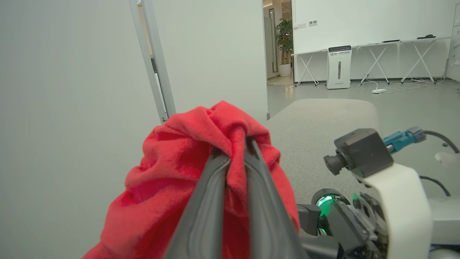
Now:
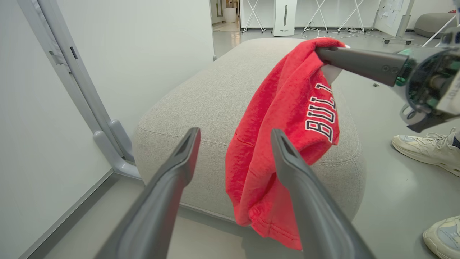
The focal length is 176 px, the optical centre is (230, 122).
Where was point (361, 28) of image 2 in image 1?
[430, 78]
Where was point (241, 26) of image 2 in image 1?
[295, 80]
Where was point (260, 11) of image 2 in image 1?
[313, 66]
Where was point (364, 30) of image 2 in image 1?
[433, 79]
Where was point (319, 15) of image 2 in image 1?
[377, 67]
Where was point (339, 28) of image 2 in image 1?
[402, 78]
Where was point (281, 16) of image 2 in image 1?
[334, 71]
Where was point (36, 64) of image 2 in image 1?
[153, 126]
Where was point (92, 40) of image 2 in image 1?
[184, 109]
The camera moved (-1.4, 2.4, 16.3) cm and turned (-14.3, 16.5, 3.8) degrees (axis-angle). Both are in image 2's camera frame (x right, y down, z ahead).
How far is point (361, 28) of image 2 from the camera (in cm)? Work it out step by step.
In image 1: (430, 78)
Lens distortion: too large to triangulate
Estimated depth ≈ 312.0 cm
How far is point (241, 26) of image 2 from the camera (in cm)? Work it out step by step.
In image 1: (295, 80)
Lens distortion: small
Corrected for the turn = (295, 80) rotated by (14.3, -16.5, -3.8) degrees = (240, 31)
Disparity in y = 31 − 26 = 5 px, too small to triangulate
Estimated depth ≈ 381.5 cm
